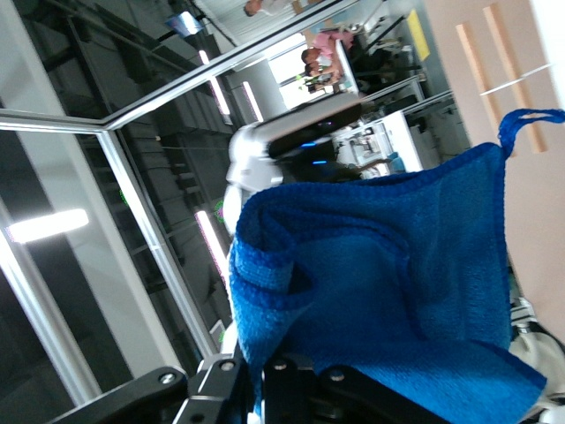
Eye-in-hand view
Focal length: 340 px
Prompt: How much distance lies between the point at (448,265) and the point at (167,268), point to point in millimeters?
Response: Approx. 1220 millimeters.

Prompt: How far off is the point at (167,268) from whoever took this picture in millimeters?
Response: Approx. 1247 millimeters.

Prompt: Compute the depth of the point at (464,243) in camera coordinates. In millimeters, please.
Response: Approx. 150 millimeters.

